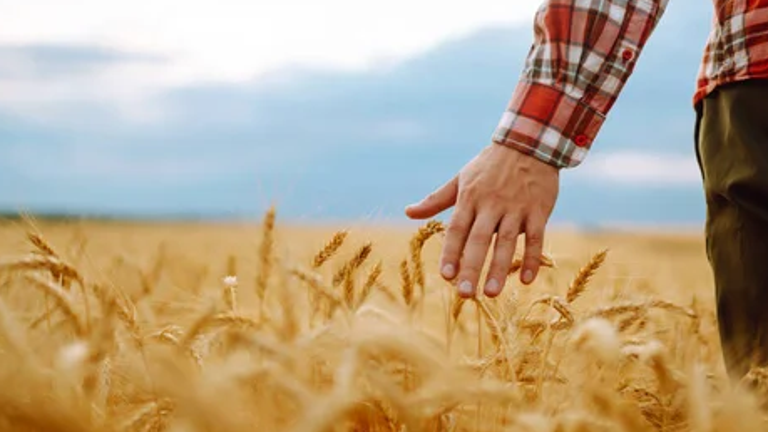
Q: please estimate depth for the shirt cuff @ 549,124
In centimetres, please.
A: around 122 centimeters
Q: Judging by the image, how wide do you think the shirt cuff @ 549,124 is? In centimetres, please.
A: around 10 centimeters
